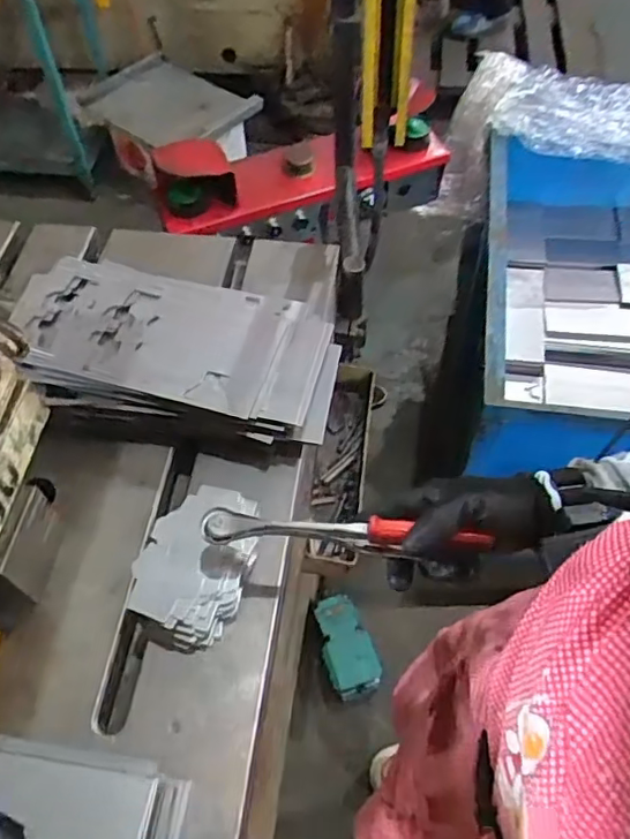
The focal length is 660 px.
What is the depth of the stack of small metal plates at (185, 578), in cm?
55.1
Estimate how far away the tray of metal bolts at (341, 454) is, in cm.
94.0
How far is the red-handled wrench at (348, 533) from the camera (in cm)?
48.9
